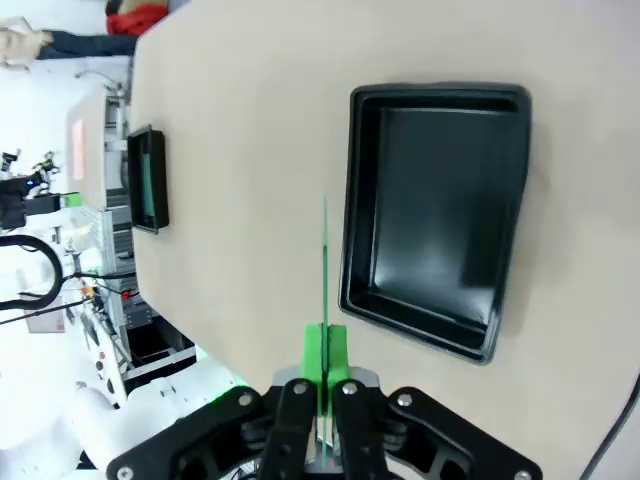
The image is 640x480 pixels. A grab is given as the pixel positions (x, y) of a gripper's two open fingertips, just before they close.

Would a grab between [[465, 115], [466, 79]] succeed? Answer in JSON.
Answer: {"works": true}

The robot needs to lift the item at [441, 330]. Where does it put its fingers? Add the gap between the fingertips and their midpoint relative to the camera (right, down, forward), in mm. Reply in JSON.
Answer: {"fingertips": [[495, 225], [535, 234]], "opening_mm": 30, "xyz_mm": [135, -13, 222]}

